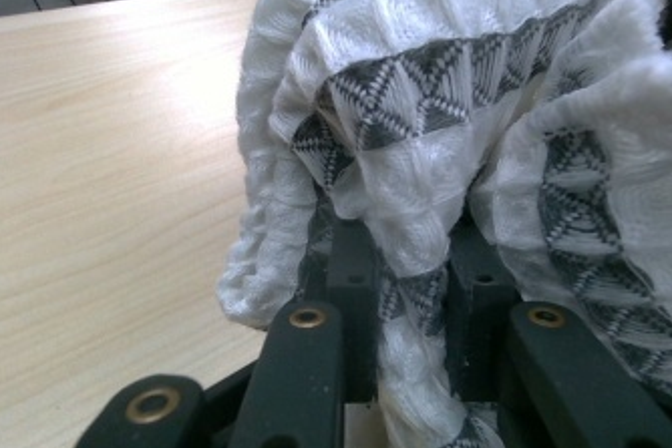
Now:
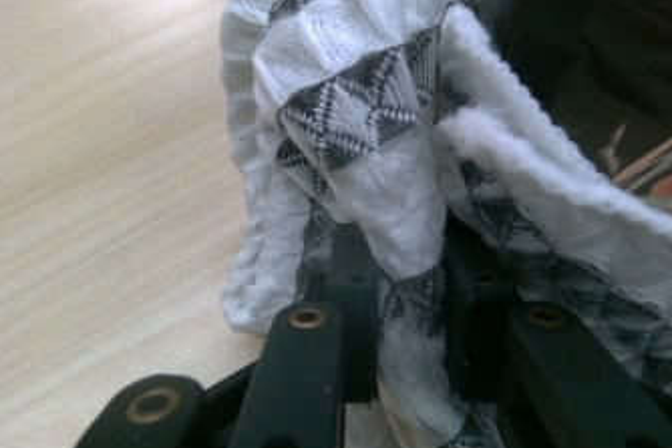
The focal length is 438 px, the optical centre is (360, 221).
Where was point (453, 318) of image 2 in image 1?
on the gripper
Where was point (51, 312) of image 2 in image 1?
hidden
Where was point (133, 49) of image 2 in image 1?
[220, 208]
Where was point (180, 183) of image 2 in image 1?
hidden
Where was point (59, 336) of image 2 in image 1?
hidden
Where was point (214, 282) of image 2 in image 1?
hidden
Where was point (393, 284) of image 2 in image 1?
moved
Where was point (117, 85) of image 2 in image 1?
[208, 235]
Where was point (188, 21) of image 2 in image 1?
hidden
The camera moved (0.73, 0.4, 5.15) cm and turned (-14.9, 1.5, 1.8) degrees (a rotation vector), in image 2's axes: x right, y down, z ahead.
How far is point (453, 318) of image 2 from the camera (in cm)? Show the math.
Match in image 1: it moves with the camera, so can't triangulate
Depth ≈ 8.1 cm
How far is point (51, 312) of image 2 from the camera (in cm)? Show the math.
Match in image 1: hidden, so can't triangulate
Depth ≈ 13.0 cm
